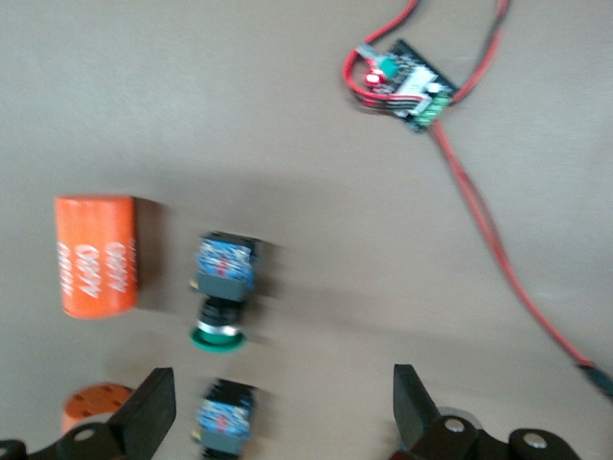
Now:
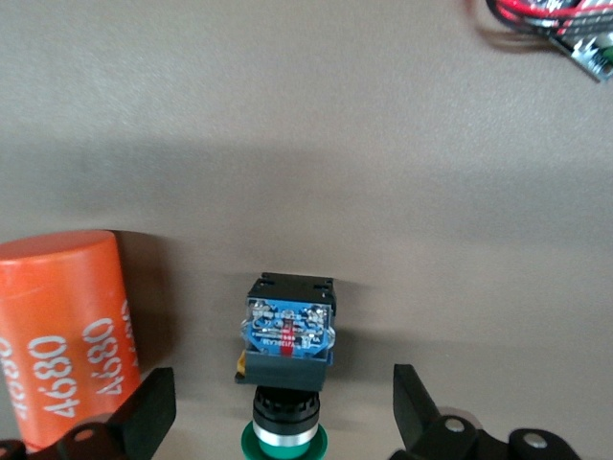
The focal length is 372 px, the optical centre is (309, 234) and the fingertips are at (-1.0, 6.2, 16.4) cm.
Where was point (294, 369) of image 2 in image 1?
[224, 285]
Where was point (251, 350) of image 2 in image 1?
[199, 270]
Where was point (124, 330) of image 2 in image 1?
[131, 256]
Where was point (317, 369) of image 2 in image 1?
[238, 287]
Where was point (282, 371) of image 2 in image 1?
[217, 286]
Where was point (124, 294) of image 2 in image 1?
[134, 234]
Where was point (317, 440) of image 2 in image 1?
[238, 337]
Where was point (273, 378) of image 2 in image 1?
[211, 290]
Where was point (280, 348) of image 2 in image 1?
[216, 271]
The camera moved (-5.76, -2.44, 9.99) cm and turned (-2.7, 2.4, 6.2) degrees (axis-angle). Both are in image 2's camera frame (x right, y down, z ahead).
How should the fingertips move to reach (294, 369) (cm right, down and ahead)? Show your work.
Match in image 1: (224, 285)
Lens distortion: small
Corrected for the turn = (224, 285) rotated by (2.7, -2.4, -6.2) degrees = (213, 277)
Disparity in y = 277 - 369 = -92 px
Pixels from centre = 277 - 234 = 43 px
Depth = (focal length × move down - pixels from centre × move ahead) / disparity = (372 × (-2.44) - 43 × 9.99) / (-92) = (-907.68 - 429.57) / (-92) = -1337.25 / (-92) = 14.5 cm
Right of the camera = (x - centre x) × depth / focal length = (294 - 309) × 14.5 / 372 = -0.6 cm
Down from the camera = (y - centre y) × depth / focal length = (369 - 234) × 14.5 / 372 = 5.3 cm
From the fingertips = (right, down, depth) - fingertips = (-0.6, 5.3, 14.5) - (-1.0, 6.2, 16.4) = (0.4, -0.9, -1.9) cm
Between the fingers? maybe
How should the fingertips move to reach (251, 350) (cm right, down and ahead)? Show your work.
Match in image 1: (199, 270)
Lens distortion: small
Corrected for the turn = (199, 270) rotated by (2.7, -2.4, -6.2) degrees = (186, 265)
Disparity in y = 265 - 350 = -85 px
Pixels from centre = 265 - 234 = 31 px
Depth = (focal length × move down - pixels from centre × move ahead) / disparity = (372 × (-2.44) - 31 × 9.99) / (-85) = (-907.68 - 309.69) / (-85) = -1217.37 / (-85) = 14.3 cm
Right of the camera = (x - centre x) × depth / focal length = (251 - 309) × 14.3 / 372 = -2.2 cm
Down from the camera = (y - centre y) × depth / focal length = (350 - 234) × 14.3 / 372 = 4.5 cm
From the fingertips = (right, down, depth) - fingertips = (-2.2, 4.5, 14.3) - (-1.0, 6.2, 16.4) = (-1.2, -1.7, -2.1) cm
Between the fingers? no
